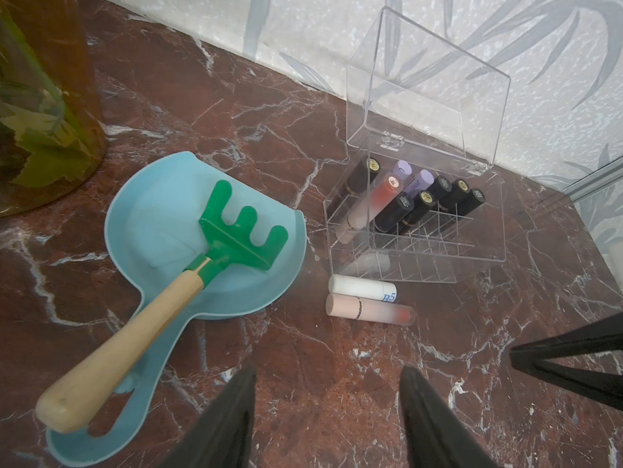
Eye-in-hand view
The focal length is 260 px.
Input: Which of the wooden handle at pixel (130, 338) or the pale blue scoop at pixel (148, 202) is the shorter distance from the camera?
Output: The wooden handle
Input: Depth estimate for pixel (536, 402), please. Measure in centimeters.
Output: 28.9 centimeters
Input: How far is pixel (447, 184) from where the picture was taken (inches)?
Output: 10.7 inches
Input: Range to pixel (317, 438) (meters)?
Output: 0.197 meters
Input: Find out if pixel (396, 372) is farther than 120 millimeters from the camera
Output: Yes
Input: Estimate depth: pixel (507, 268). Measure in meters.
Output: 0.379 meters
